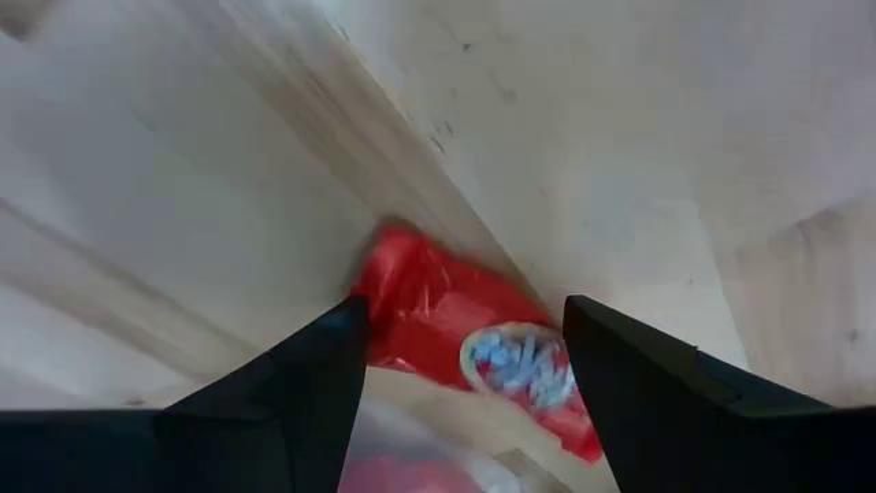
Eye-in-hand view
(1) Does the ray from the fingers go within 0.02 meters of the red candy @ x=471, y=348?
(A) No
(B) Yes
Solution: B
